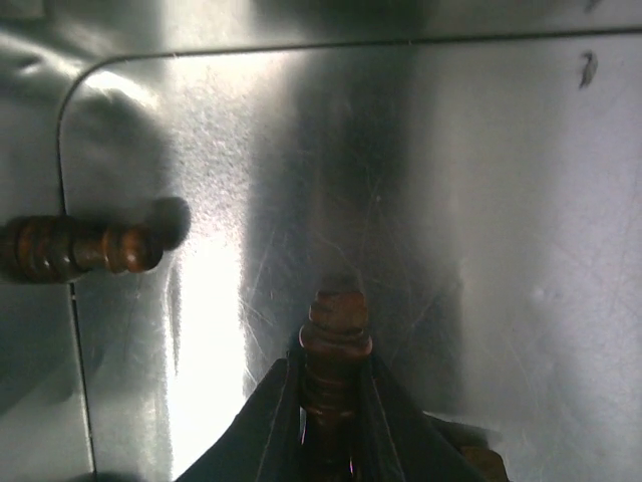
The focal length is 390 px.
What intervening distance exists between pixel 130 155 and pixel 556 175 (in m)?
0.100

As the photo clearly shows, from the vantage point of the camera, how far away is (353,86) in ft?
0.291

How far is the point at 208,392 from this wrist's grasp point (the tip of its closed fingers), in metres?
0.033

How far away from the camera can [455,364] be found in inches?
3.82

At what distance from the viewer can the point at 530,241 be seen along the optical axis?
0.299ft

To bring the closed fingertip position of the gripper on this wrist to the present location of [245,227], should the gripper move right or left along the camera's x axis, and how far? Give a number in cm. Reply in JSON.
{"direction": "left", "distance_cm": 2.0}

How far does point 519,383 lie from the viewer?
9.6 cm

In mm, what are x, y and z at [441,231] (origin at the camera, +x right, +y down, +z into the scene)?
(29, -3, 92)

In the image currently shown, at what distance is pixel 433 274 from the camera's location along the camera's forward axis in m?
0.094

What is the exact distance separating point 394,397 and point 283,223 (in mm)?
46

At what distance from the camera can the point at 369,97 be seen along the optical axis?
0.089 metres

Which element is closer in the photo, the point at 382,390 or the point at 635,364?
the point at 382,390

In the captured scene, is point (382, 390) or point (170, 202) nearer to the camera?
point (382, 390)

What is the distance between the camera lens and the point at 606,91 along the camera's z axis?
8.5cm

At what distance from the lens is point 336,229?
94mm

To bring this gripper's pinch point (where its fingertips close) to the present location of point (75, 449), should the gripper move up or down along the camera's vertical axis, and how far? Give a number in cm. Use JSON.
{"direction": "down", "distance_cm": 2.0}

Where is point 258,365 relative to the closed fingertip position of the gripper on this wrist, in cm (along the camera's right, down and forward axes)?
(-1.8, -0.2, 0.5)

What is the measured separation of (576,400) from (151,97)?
4.98 inches

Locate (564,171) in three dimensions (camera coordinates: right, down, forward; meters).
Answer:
(0.056, -0.016, 0.088)

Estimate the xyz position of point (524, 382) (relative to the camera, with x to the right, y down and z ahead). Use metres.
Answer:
(0.051, 0.035, 0.096)

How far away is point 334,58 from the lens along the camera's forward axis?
0.088 m

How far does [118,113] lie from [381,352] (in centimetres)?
8.6

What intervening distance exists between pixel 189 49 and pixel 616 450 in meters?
0.142

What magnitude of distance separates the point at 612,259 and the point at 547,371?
1.20 inches
